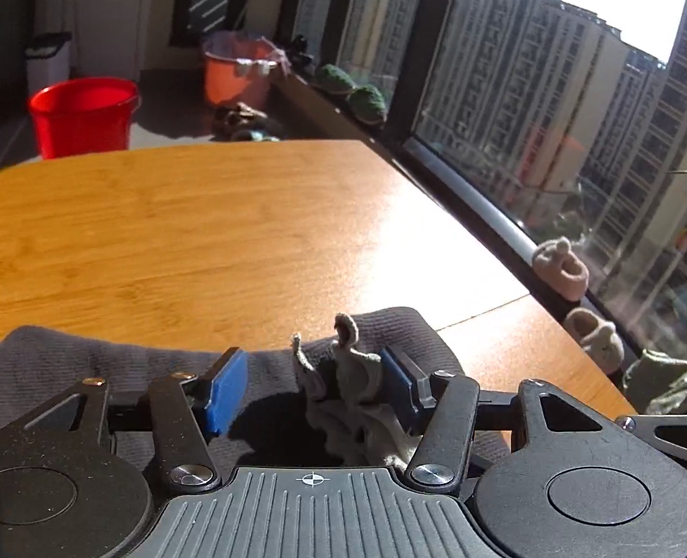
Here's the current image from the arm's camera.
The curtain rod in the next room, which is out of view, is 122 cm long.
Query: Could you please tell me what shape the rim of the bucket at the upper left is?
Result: The rim of the bucket is round.
Query: distance camera the red bucket at (83,116)
Result: 86.6 cm
Query: Distance of the wooden table at (157,236) from camera < 11 cm? Reply YES or NO.
Result: NO
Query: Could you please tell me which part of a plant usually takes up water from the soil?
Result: The roots.
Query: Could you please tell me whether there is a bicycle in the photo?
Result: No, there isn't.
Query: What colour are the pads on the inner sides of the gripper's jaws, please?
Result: Blue.
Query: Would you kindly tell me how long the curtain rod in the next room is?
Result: The curtain rod in the next room is 122 cm long.
